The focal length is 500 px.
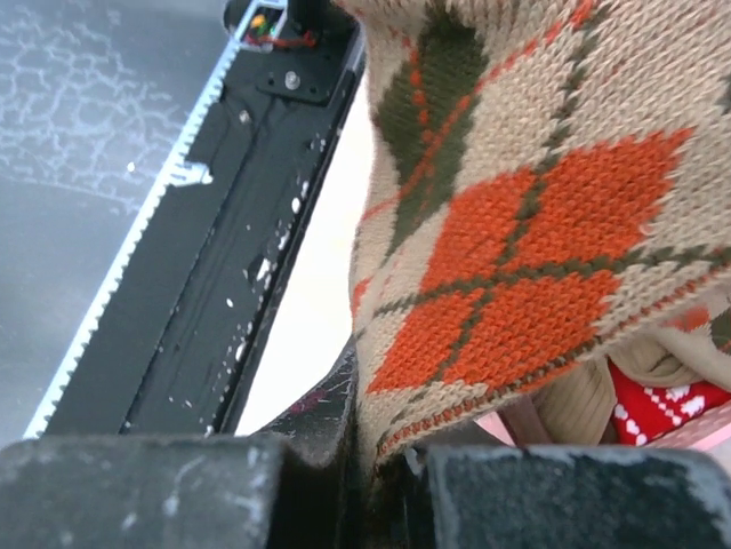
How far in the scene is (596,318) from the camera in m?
0.056

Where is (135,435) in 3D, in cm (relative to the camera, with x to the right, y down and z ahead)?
(-16.0, 11.2, 35.1)

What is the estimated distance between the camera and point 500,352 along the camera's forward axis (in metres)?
0.063

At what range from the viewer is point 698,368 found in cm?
27.9

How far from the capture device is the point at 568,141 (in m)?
0.063

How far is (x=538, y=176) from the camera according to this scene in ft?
0.214

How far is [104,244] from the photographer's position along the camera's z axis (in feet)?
1.337

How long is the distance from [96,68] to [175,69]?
78 mm

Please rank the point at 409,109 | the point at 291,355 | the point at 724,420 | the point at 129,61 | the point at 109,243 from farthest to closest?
the point at 129,61
the point at 109,243
the point at 291,355
the point at 724,420
the point at 409,109

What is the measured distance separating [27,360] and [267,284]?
0.609 ft

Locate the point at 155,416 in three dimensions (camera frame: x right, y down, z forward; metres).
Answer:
(-0.147, 0.100, 0.354)

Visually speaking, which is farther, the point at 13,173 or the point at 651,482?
the point at 13,173

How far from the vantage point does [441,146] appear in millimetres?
85

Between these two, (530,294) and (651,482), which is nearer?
(651,482)

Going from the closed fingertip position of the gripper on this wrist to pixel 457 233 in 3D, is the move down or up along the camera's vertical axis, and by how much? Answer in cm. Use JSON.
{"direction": "up", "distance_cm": 2.8}

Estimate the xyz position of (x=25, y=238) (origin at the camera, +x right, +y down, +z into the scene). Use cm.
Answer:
(-27.8, -2.9, 41.7)

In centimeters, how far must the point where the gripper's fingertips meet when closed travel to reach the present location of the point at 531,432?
16.4

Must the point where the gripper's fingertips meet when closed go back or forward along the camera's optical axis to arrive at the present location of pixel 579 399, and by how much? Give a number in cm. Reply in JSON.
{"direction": "forward", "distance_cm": 15.5}

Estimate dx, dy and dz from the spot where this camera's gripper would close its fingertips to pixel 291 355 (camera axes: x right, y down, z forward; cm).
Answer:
(-5.8, 3.7, 21.5)

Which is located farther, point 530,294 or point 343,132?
point 343,132

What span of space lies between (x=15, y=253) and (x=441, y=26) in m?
0.445

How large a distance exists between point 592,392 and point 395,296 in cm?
26.9

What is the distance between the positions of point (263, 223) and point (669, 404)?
1.035ft

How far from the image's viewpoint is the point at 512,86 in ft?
0.233

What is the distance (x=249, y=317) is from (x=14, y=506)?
1.154ft

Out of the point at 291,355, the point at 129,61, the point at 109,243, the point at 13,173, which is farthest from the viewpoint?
the point at 129,61

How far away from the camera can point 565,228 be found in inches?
2.41
